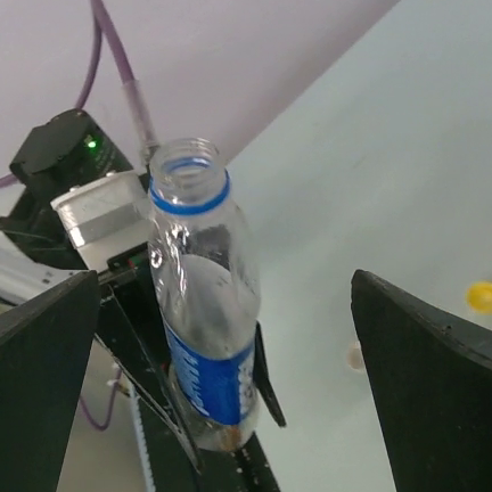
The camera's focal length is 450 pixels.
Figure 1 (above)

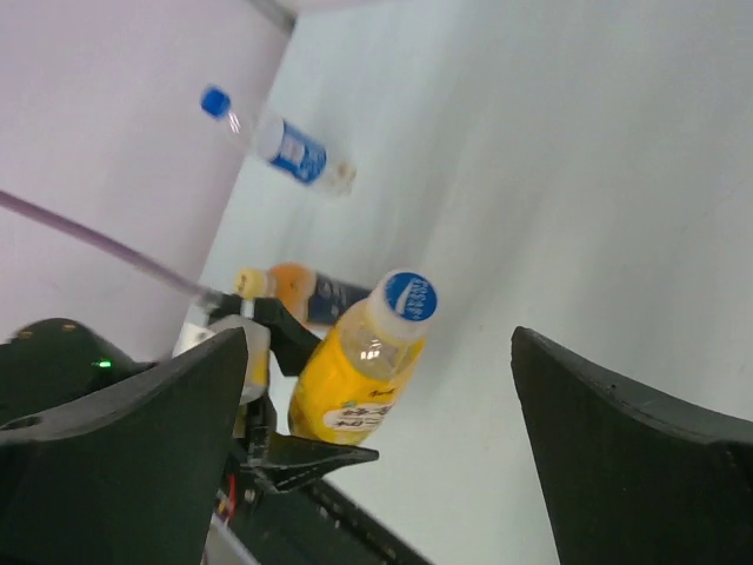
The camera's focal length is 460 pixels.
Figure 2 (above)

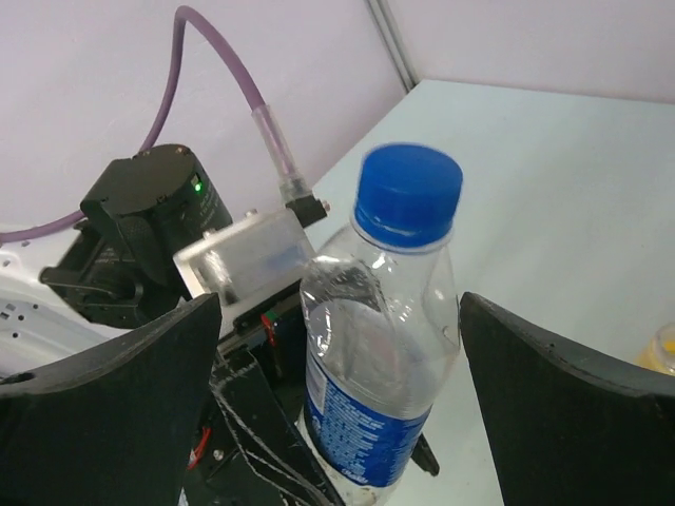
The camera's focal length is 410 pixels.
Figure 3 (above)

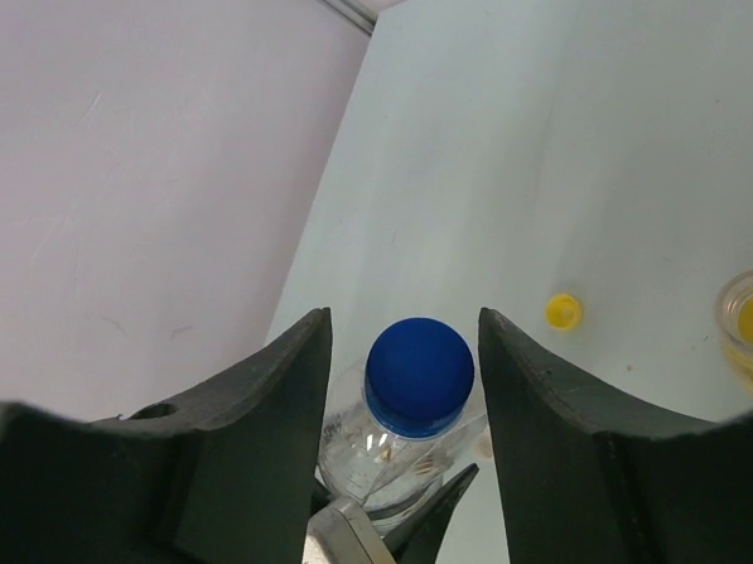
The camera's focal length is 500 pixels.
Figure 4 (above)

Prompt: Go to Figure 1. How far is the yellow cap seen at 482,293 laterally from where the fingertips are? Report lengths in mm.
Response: Roughly 243 mm to the right for the yellow cap seen at 482,293.

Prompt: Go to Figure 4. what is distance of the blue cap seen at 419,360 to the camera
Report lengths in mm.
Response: 130 mm.

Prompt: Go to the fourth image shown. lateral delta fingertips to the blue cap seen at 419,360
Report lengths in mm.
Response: For the blue cap seen at 419,360: 4 mm to the right.

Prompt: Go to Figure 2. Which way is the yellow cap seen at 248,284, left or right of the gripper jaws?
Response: Left, that's it.

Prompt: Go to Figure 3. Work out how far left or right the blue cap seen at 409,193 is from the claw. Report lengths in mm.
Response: Roughly 19 mm to the right for the blue cap seen at 409,193.

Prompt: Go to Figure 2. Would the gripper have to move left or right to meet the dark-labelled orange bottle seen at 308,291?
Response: I'm going with left.

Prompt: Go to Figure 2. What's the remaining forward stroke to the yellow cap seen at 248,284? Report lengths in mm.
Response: Roughly 181 mm ahead of the tips.

